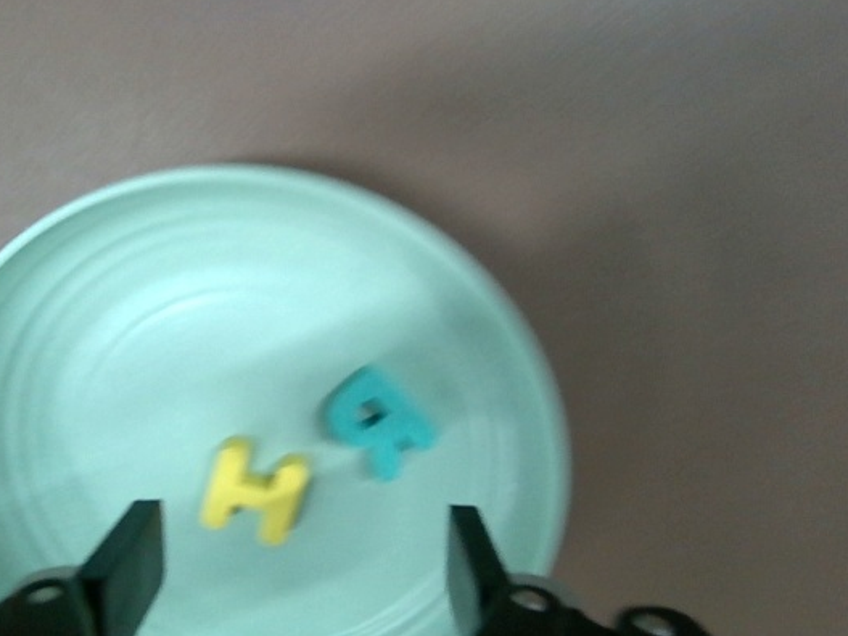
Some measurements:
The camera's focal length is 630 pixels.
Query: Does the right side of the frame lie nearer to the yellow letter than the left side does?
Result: no
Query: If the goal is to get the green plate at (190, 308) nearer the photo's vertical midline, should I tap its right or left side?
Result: left
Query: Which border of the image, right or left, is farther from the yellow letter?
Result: right
